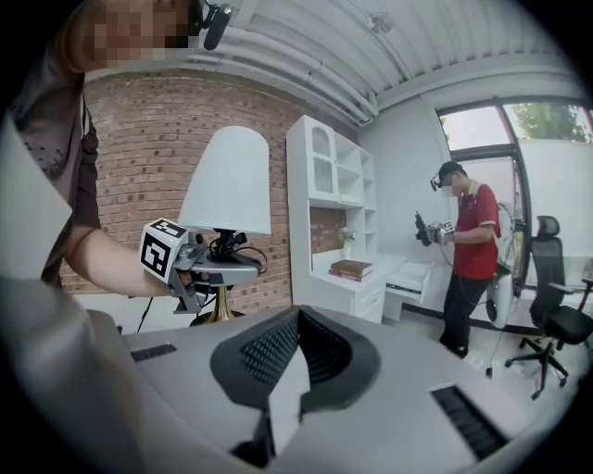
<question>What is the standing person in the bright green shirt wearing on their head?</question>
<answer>A dark cap; the shirt is red, not green</answer>
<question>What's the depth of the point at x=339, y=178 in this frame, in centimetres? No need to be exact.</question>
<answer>Maybe 129 cm.</answer>
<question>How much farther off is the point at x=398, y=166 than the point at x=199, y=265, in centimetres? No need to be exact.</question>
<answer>Something like 125 cm.</answer>
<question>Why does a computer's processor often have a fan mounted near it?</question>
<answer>The fan carries away heat so the processor does not overheat.</answer>
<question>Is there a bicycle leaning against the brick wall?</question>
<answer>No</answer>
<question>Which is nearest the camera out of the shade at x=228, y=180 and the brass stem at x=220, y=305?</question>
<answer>The shade.</answer>
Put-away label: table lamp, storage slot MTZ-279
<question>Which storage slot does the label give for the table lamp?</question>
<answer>MTZ-279</answer>
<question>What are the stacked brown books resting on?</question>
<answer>The white desk</answer>
